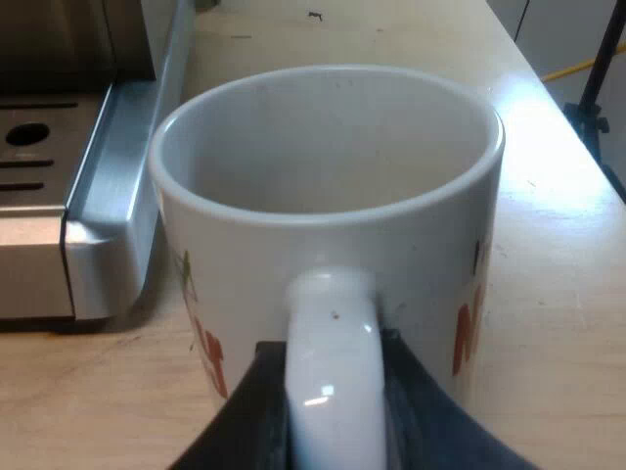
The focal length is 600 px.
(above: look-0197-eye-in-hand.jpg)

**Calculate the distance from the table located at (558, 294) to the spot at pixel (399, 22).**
31.8 centimetres

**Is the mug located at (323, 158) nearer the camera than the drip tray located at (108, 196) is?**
yes

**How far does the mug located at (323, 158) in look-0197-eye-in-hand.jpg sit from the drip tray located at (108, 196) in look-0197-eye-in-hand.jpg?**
11.5 centimetres

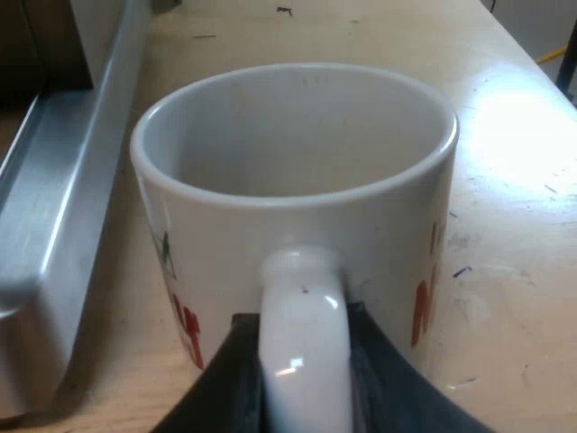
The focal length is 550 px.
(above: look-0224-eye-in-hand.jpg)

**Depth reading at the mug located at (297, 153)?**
18.5 centimetres

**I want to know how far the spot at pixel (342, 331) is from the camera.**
9.6 centimetres

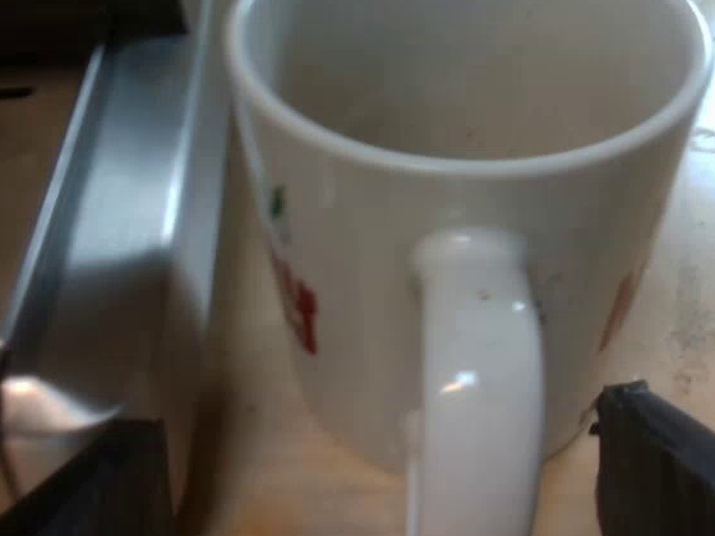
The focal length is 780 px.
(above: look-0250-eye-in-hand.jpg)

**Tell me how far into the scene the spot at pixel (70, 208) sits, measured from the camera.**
16.3 centimetres

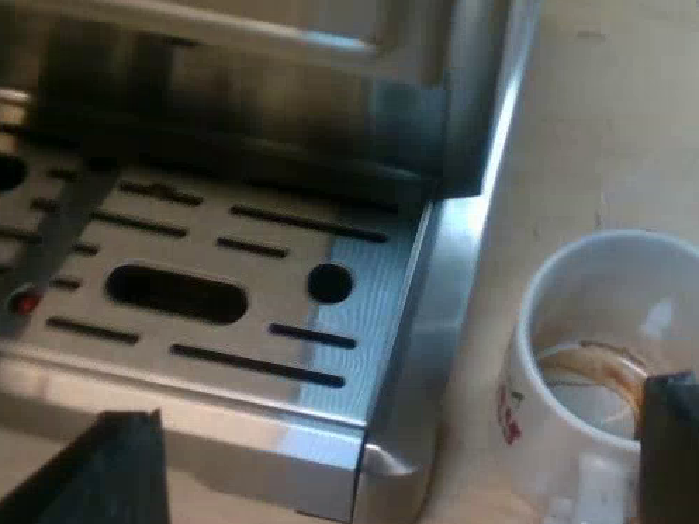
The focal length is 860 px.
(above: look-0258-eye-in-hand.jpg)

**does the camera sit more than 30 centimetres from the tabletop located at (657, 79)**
yes

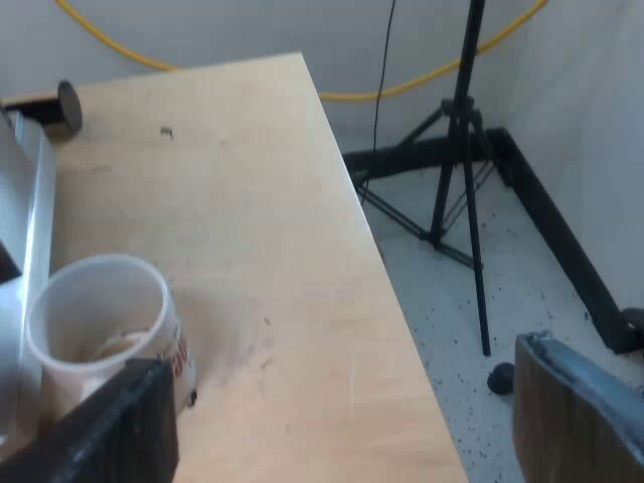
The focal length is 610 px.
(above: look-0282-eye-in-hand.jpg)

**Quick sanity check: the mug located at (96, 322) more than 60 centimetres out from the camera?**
no

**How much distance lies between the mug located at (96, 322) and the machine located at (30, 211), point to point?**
11.5 centimetres

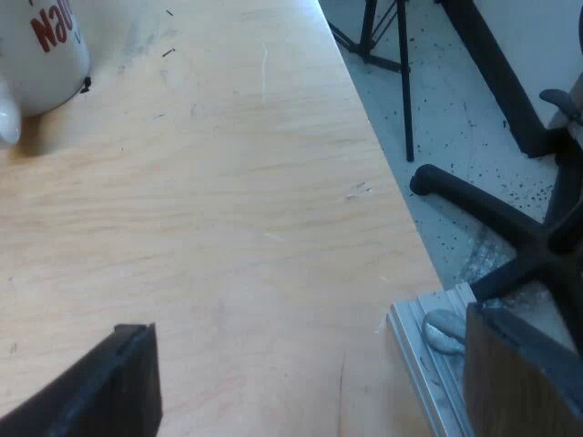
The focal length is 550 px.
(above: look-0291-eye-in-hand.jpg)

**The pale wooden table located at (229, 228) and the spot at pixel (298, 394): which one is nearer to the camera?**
the spot at pixel (298, 394)

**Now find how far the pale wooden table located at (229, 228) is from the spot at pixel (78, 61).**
14.4 centimetres

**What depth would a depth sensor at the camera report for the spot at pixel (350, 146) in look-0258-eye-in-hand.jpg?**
35.9 centimetres

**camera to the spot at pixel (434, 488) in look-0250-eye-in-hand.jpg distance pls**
10.2 centimetres

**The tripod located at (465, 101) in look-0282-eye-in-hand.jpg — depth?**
111.0 centimetres

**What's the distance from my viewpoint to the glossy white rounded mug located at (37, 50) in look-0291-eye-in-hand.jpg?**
30.7 centimetres

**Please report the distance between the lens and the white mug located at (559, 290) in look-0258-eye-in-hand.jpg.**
31.7 centimetres

